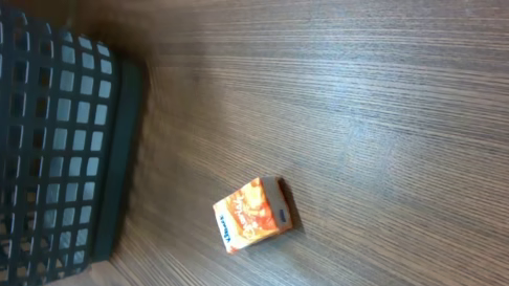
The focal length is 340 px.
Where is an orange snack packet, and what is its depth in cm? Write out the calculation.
Location: (252, 215)
Edge pixels: (242, 189), (263, 238)
Span in the image = √((263 - 242)² + (238 - 189)²) = 53 px
Real span ≈ 4.9 cm
Distance = focal length × real span / span in the image = 340 × 4.9 / 53 = 31.4 cm
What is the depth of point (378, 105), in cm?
26.3
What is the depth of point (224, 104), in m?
0.370
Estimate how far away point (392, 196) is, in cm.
25.7
